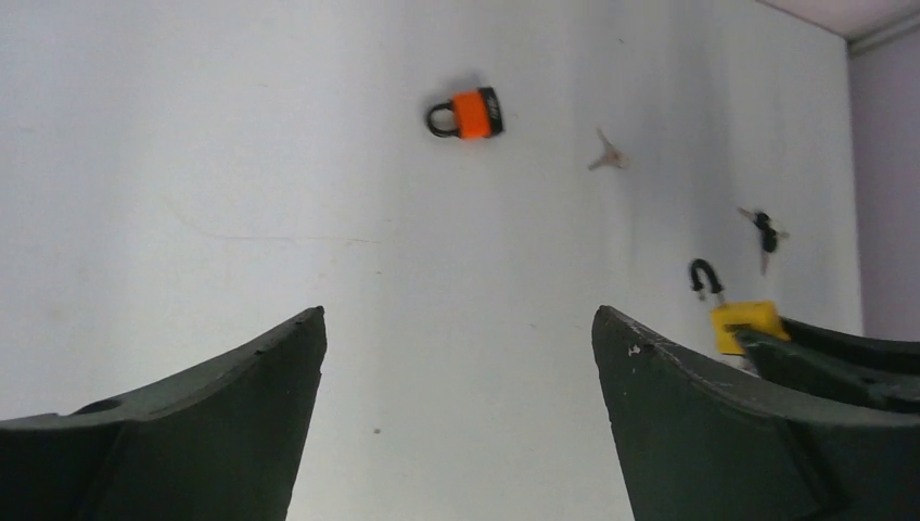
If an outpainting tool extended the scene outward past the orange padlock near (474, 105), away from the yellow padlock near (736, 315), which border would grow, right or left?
left
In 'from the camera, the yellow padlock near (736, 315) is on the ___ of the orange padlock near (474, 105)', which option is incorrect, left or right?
left
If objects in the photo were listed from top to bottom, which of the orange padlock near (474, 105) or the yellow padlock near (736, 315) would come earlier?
the orange padlock
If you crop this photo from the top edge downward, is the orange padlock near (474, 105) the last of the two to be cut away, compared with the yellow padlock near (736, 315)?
no
